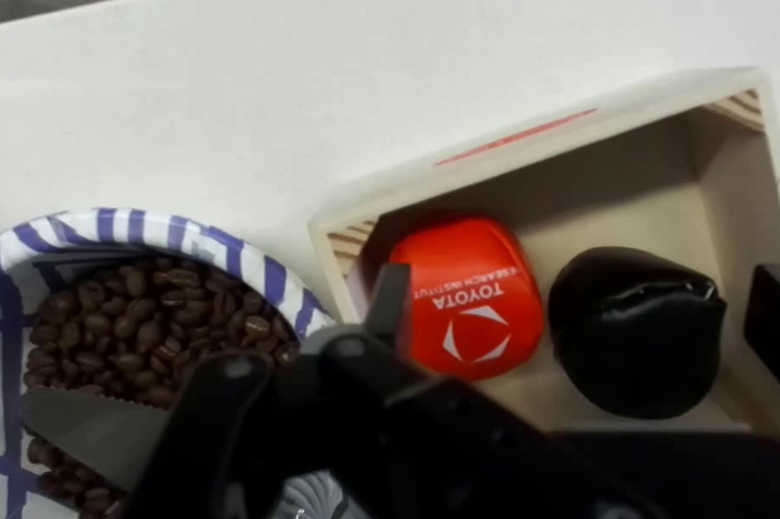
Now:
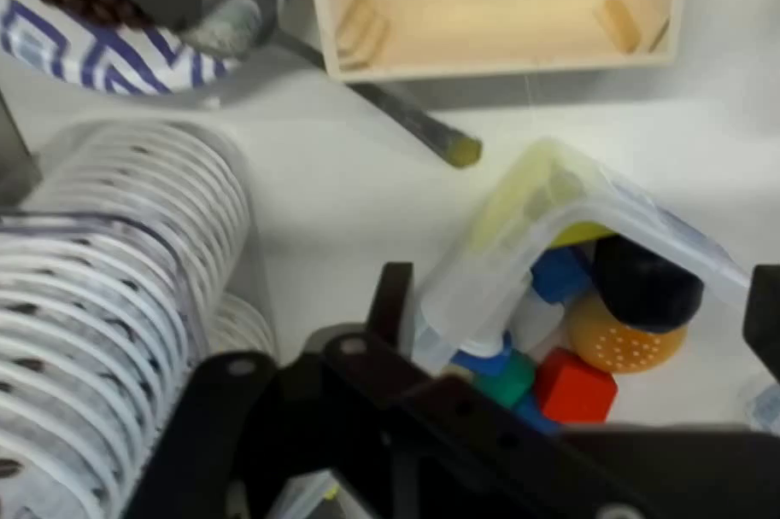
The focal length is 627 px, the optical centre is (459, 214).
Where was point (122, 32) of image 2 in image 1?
out of view
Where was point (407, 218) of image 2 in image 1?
out of view
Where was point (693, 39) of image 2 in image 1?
out of view
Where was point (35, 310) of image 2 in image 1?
out of view
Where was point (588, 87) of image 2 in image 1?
hidden
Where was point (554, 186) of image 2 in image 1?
out of view
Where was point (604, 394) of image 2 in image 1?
out of view
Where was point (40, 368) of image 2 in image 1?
out of view
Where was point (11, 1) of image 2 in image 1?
out of view
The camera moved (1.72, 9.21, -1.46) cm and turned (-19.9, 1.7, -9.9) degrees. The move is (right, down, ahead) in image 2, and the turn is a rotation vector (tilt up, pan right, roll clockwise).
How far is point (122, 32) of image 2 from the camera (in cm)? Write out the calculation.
Match in image 1: out of view, so can't triangulate
Depth ≈ 27.3 cm
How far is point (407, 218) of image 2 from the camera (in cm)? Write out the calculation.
Match in image 1: out of view, so can't triangulate
Depth ≈ 34.7 cm
